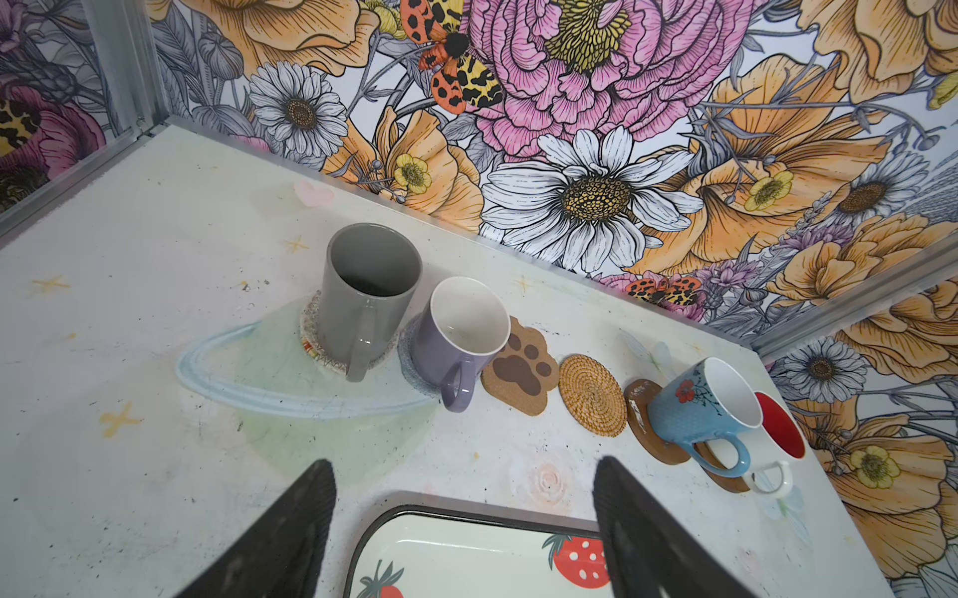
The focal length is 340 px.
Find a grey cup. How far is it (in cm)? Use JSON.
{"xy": [363, 295], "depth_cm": 26.0}
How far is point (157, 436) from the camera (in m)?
0.26
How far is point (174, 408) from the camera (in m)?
0.27
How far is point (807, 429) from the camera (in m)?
0.67
